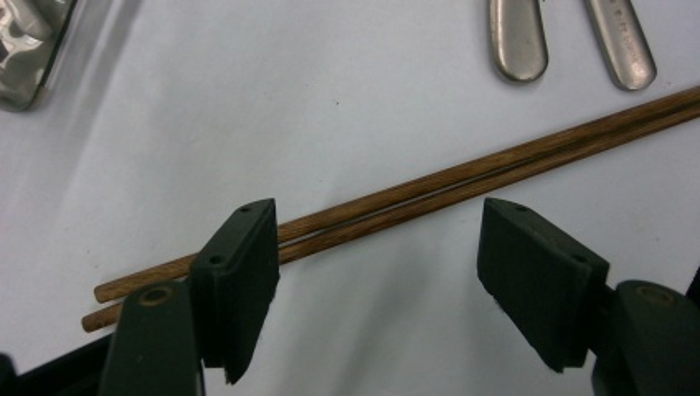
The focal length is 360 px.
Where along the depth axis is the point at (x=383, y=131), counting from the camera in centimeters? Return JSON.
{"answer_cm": 13}
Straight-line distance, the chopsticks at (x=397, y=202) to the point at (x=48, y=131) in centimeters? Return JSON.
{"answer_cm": 14}
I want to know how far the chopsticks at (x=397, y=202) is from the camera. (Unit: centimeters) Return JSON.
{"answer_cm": 13}
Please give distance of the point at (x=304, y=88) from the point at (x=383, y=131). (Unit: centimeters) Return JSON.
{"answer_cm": 3}
